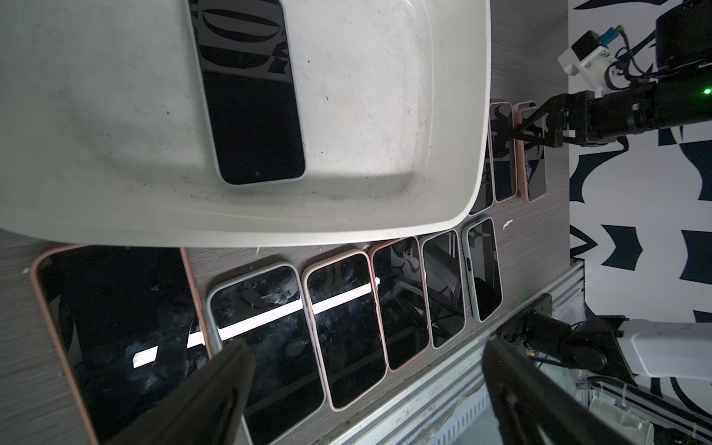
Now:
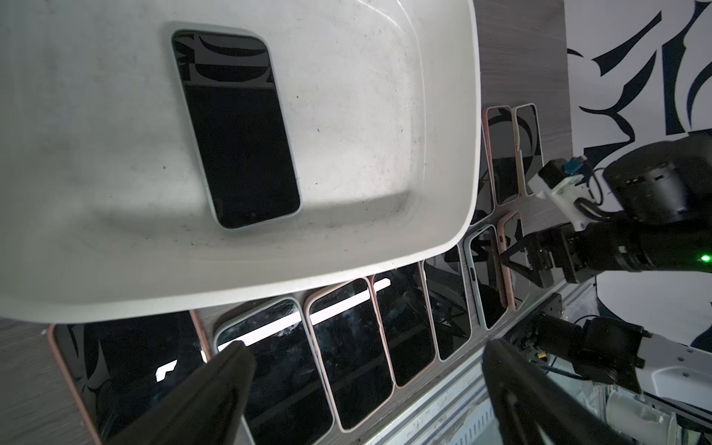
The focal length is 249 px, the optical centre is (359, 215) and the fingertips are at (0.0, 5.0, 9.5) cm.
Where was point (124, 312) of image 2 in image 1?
[120, 240]
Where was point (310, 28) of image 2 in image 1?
out of view
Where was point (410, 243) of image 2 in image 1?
[414, 218]
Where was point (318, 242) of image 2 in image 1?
[321, 210]
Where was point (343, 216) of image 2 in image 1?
[346, 189]
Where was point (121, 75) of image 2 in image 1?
[129, 9]
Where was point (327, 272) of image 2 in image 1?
[332, 231]
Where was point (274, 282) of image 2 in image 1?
[278, 233]
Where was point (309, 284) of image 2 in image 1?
[313, 240]
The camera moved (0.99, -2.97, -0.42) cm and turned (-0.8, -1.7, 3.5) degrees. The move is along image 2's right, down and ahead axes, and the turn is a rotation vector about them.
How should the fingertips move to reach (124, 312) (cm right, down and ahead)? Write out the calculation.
Same point in image 1: (120, 240)
Lens distortion: small, but non-square pixels can throw off triangulation
Estimated depth: about 12.3 cm
Right of the camera: about -11.7 cm
Down from the camera: about 4.5 cm
Offset = (right, down, depth) - fingertips = (-11.7, 4.5, 12.3) - (0.0, 5.0, 9.5) = (-11.7, -0.5, 2.8) cm
Between the fingers? no
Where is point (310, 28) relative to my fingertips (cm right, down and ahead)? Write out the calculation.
Same point in image 1: out of view, so can't triangulate
Estimated depth: about 24.0 cm
Right of the camera: about -4.8 cm
Down from the camera: about -16.9 cm
Offset = (right, down, depth) - fingertips = (-4.8, -16.9, 24.0) - (0.0, 5.0, 9.5) = (-4.8, -21.9, 14.5) cm
Between the fingers? no
